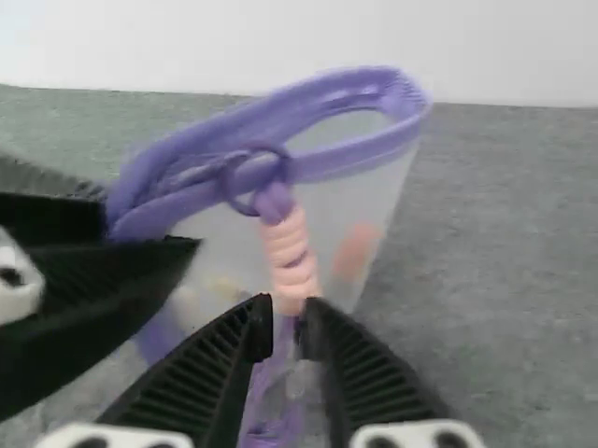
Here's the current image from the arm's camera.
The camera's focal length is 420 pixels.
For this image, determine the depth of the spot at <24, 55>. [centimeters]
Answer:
That's 47.0 centimeters.
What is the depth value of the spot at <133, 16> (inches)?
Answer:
Estimated at 17.7 inches.
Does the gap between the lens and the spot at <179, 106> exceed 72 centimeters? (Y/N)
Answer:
N
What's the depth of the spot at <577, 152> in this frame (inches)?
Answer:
It's about 16.4 inches away.
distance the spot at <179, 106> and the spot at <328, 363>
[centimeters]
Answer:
The distance is about 40.6 centimeters.
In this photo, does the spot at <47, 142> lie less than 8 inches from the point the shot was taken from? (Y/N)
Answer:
N
